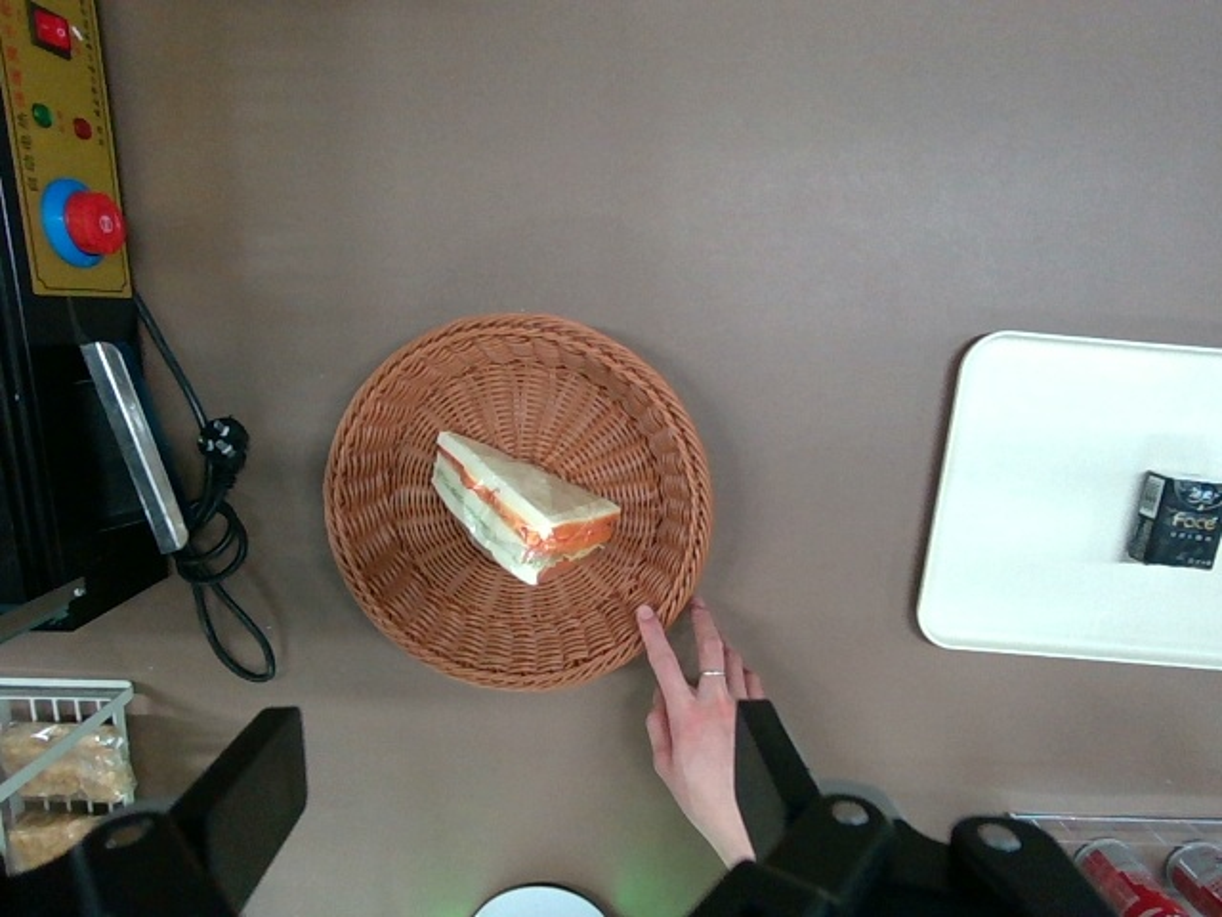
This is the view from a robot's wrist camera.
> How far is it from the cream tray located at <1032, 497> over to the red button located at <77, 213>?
roughly 73.8 centimeters
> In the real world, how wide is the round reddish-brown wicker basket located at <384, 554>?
About 29.3 centimeters across.
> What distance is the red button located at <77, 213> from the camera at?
49.9 centimeters from the camera.
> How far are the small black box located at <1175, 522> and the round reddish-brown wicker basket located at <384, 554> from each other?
Approximately 62.7 centimeters.
